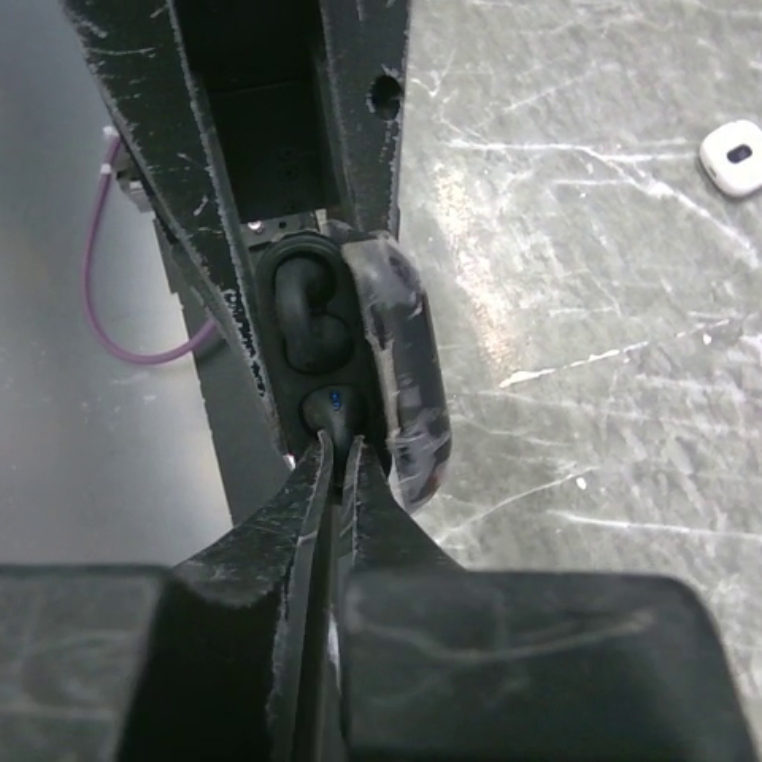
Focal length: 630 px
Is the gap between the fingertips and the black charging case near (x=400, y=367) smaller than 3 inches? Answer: yes
